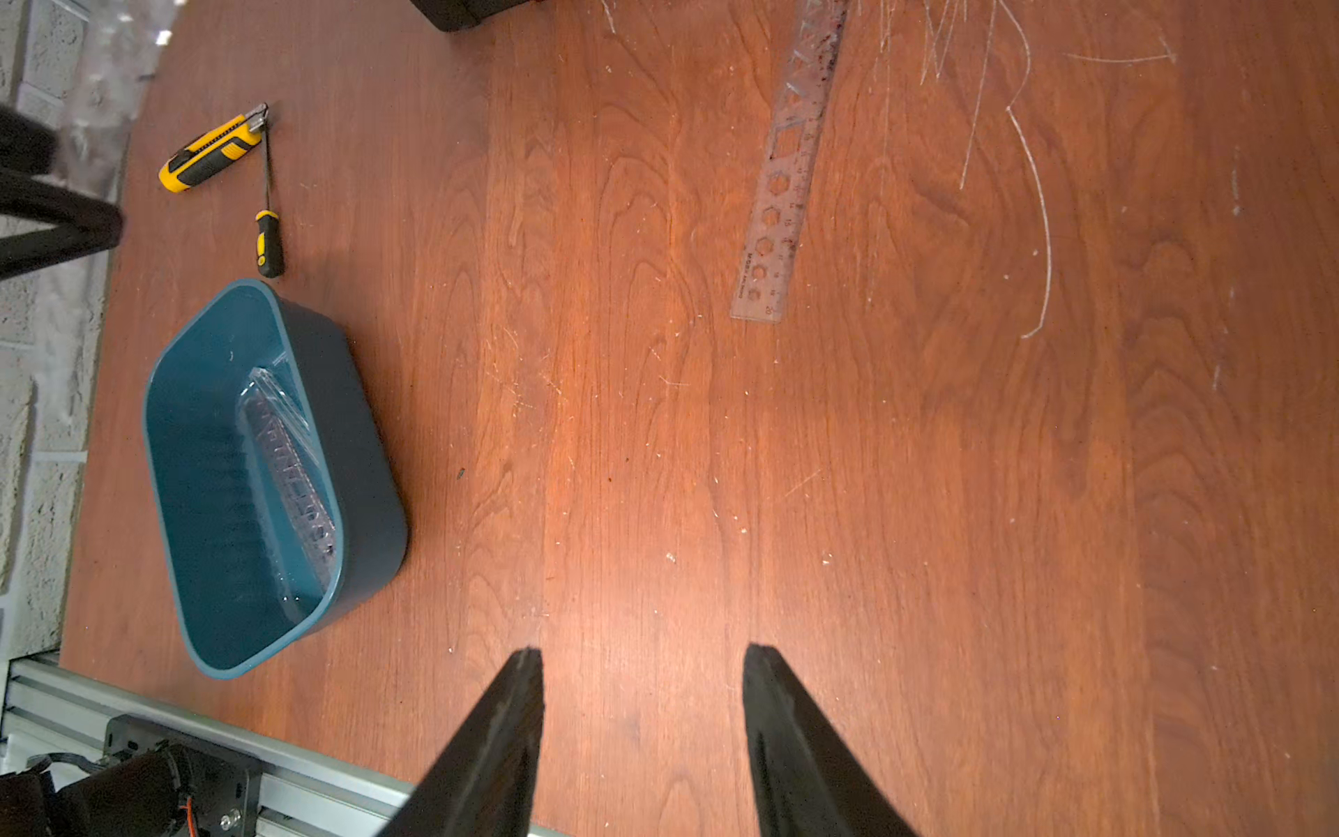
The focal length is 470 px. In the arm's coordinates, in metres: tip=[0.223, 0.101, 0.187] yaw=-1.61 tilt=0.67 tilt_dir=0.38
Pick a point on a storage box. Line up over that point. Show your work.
Storage box: at (362, 507)
Where the gripper would land: (756, 557)
Gap right in the picture ≈ -0.247 m
Gap up in the picture ≈ 0.022 m
Picture right, in the arm's axes = (cos(yaw), sin(yaw)) = (cos(-1.61), sin(-1.61)) = (-0.039, -0.999)
Picture up, in the arm's axes = (-sin(yaw), cos(yaw)) = (0.999, -0.039)
Move = gap right · picture right + gap up · picture up = -0.247 · (-0.039, -0.999) + 0.022 · (0.999, -0.039) = (0.032, 0.246) m
New position = tip + move = (0.223, 0.101) + (0.032, 0.246) = (0.255, 0.347) m
Length of the move = √(0.032² + 0.246²) = 0.248 m
Lined up before moving (within 0.02 m)? 0.248 ≥ 0.02, so no
